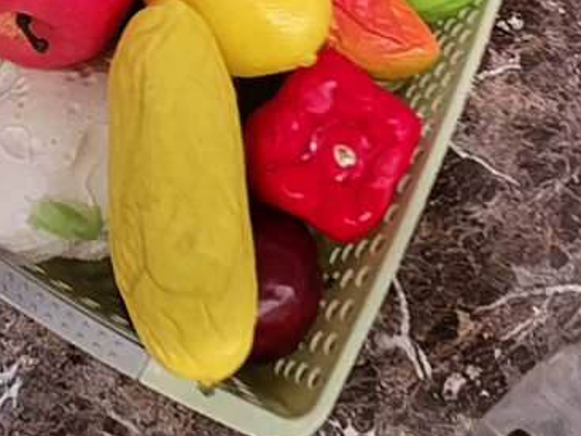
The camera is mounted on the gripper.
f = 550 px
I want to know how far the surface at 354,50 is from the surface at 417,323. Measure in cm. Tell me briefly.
The Euclidean distance from the surface at 354,50 to the surface at 417,323 measures 15 centimetres.
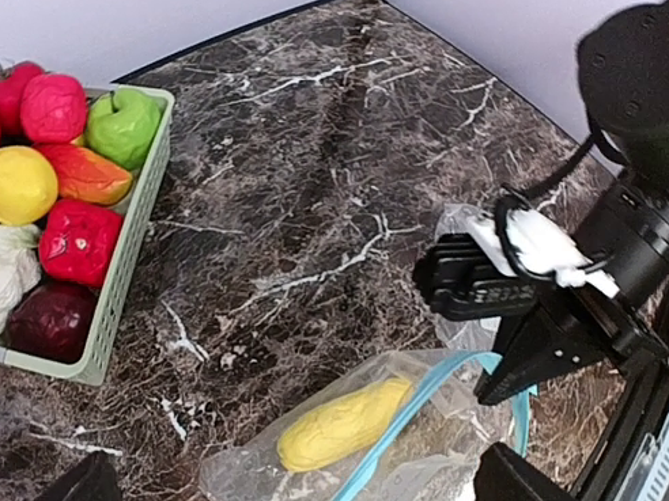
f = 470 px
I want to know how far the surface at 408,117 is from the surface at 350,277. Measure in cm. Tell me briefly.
The Euclidean distance from the surface at 408,117 to the surface at 350,277 measures 26 centimetres.
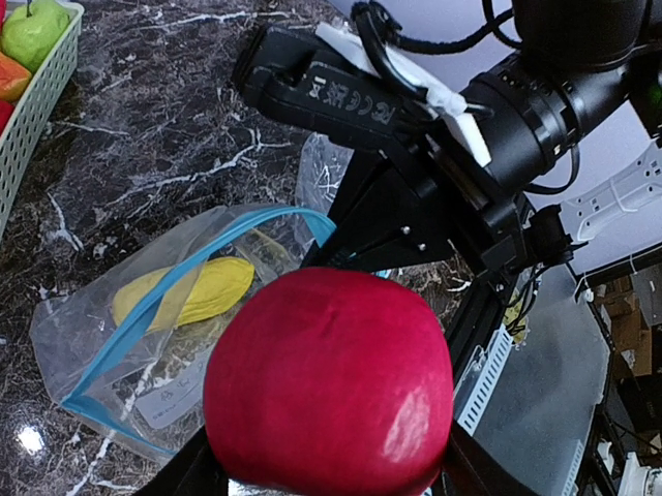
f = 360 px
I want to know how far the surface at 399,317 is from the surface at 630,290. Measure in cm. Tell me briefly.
The Euclidean distance from the surface at 399,317 to the surface at 630,290 measures 330 centimetres.
